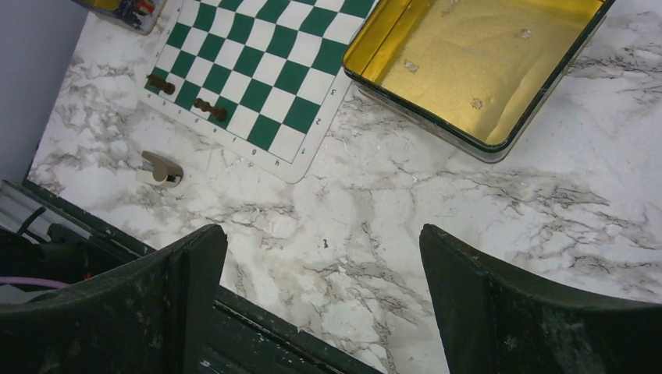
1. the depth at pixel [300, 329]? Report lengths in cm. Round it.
~35 cm
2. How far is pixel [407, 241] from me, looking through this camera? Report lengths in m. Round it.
~0.33 m
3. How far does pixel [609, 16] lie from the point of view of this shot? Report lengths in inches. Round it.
~11 in
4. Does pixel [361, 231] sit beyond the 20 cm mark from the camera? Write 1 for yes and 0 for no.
1
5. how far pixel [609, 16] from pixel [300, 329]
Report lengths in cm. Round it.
~41 cm
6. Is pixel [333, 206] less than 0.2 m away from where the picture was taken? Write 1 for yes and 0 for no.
0
